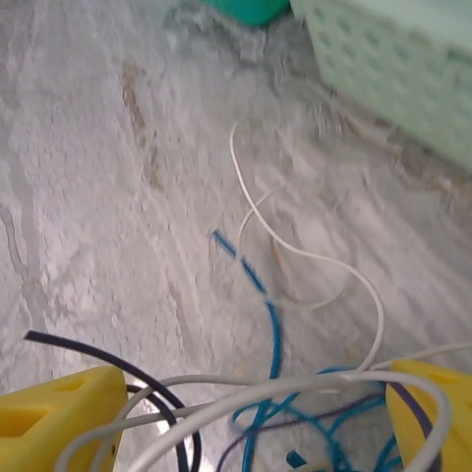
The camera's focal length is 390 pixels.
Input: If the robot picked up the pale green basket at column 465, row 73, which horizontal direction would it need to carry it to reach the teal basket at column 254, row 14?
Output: Left.
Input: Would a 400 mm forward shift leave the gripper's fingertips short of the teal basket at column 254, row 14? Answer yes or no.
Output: No.
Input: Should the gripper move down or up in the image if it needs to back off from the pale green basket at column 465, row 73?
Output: Down.
